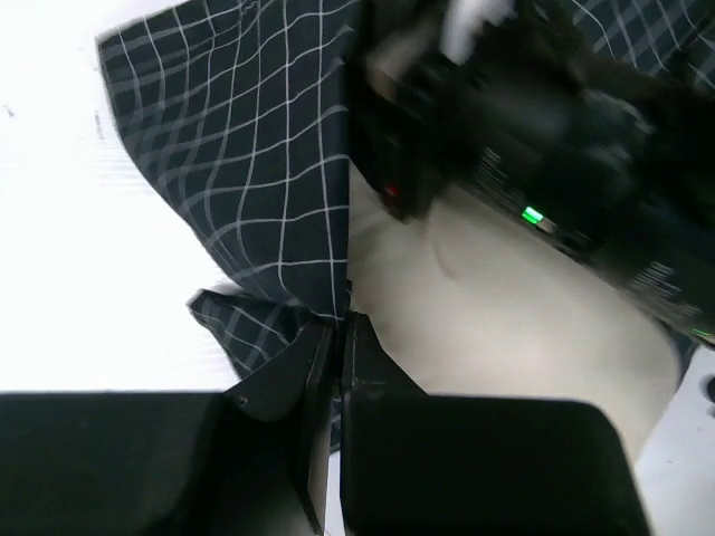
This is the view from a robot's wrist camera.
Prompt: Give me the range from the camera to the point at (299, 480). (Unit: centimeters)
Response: The camera is separated from the point at (299, 480) by 7.0 centimeters.

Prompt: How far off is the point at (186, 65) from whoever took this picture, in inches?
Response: From the viewpoint of this photo, the point at (186, 65) is 9.5 inches away.

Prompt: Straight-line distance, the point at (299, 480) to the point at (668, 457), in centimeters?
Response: The actual distance between the point at (299, 480) and the point at (668, 457) is close to 40.3 centimeters.

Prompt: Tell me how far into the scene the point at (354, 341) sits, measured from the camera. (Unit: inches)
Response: The point at (354, 341) sits 4.4 inches from the camera.

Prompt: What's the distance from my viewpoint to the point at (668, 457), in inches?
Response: The camera is separated from the point at (668, 457) by 13.9 inches.

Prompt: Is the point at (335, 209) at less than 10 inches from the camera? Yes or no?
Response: Yes

